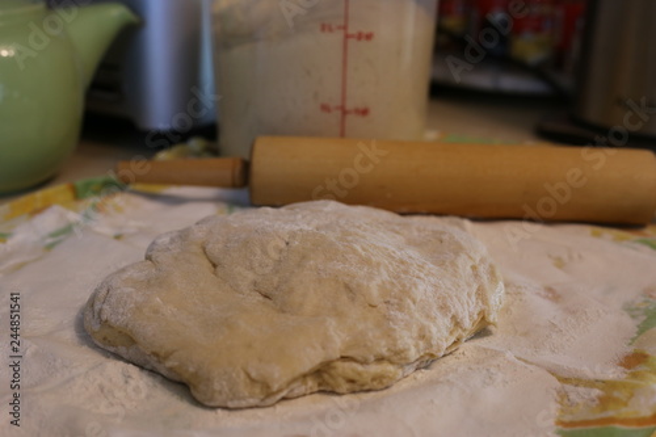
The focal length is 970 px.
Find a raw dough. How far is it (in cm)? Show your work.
Position in the image: (297, 303)
Edges: (84, 319), (501, 284)
Size in the image = sqrt((501 - 84)^2 + (319 - 284)^2) = 418 px
True size ≈ 21.5 cm
Depth = focal length * true size / size in the image = 970 * 21.5 / 418 = 49.9 cm
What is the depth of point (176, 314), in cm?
49.2
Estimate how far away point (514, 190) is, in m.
0.653
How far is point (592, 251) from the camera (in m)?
0.624
